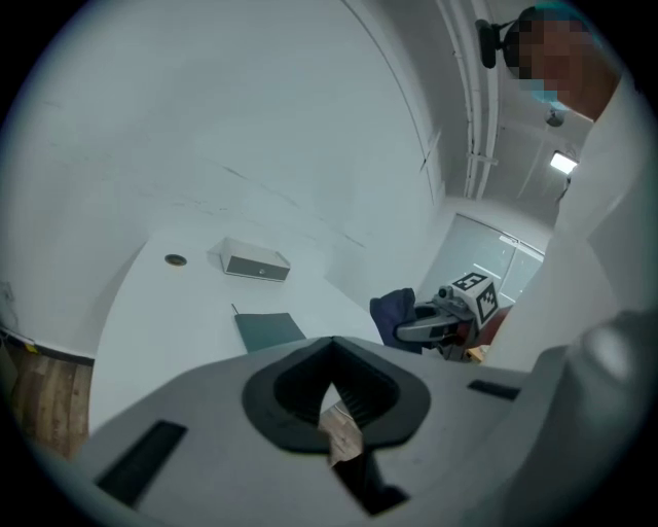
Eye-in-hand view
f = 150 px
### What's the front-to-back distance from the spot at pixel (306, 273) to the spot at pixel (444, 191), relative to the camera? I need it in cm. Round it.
127 cm

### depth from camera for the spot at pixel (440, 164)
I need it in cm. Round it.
163 cm

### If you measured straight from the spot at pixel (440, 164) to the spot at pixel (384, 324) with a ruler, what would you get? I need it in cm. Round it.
245 cm

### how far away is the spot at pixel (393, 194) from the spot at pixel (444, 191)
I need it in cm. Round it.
185 cm

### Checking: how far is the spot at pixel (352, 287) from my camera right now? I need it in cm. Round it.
127 cm

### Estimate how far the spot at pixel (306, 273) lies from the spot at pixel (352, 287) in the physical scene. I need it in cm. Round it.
53 cm

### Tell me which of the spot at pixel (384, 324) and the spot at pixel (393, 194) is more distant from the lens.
the spot at pixel (393, 194)

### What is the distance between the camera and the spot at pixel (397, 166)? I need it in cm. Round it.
103 cm

